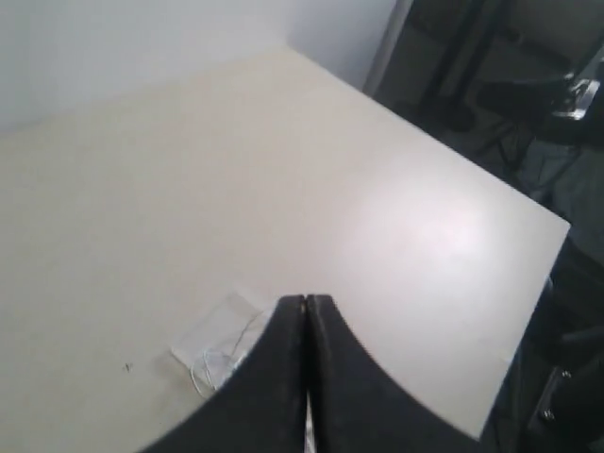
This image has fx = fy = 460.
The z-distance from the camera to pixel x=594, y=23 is 291 cm.
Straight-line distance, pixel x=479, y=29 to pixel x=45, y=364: 226 cm.
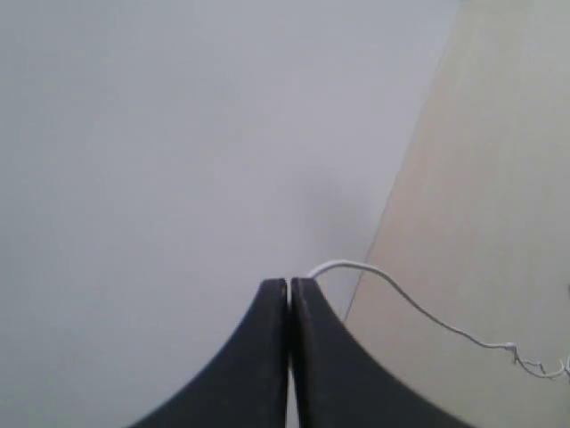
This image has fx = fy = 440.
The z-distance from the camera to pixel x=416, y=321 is 61 cm.
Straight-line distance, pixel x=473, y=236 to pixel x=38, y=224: 54 cm.
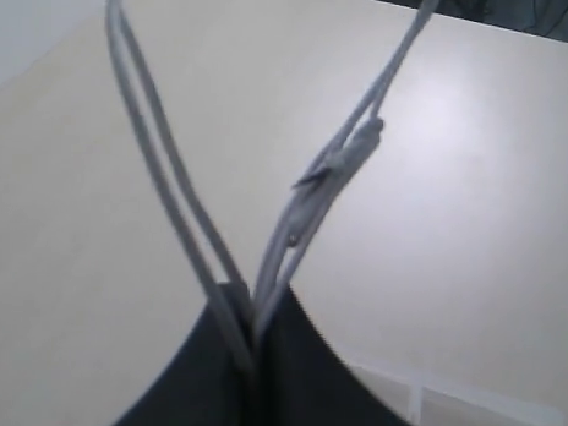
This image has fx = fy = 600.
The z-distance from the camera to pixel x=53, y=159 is 57 cm.
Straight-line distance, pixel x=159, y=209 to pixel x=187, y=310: 11 cm.
